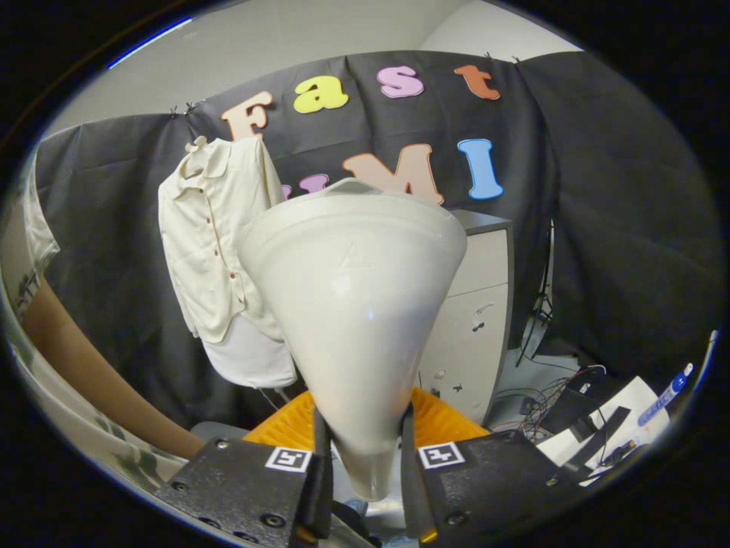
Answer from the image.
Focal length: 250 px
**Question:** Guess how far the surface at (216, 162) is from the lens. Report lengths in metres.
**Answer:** It's 0.368 m away.

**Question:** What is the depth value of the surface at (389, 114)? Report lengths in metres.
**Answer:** It's about 0.720 m away.

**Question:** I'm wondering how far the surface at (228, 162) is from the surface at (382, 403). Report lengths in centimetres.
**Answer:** It's about 50.2 cm.

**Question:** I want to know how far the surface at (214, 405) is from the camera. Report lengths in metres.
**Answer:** 0.711 m or so.

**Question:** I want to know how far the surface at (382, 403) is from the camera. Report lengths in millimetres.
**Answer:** It's roughly 90 mm from the lens.

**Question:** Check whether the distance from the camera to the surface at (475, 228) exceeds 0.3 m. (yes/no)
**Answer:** Yes

